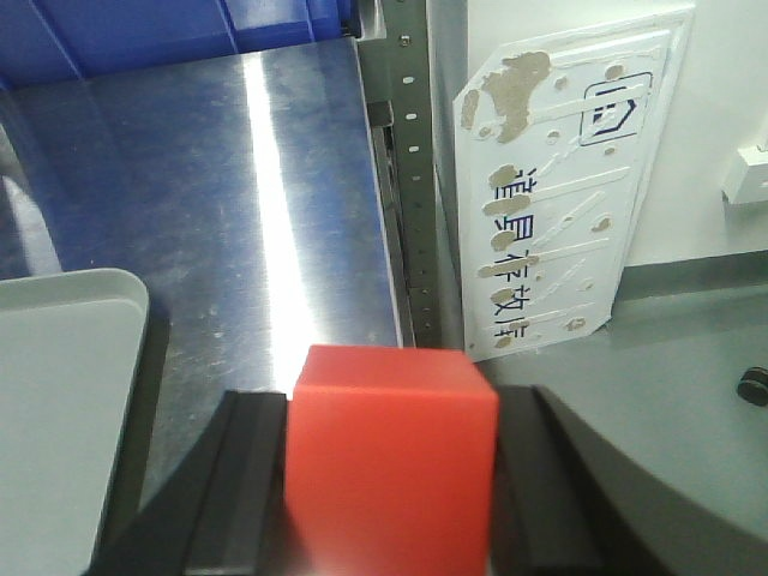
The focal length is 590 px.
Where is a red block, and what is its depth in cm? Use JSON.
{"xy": [393, 426], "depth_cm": 9.0}
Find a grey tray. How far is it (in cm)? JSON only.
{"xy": [70, 327], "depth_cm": 33.1}
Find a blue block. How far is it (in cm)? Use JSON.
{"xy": [115, 35], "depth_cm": 49.6}
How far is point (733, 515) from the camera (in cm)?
94.9
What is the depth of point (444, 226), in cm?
110.3
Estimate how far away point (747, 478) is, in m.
0.980
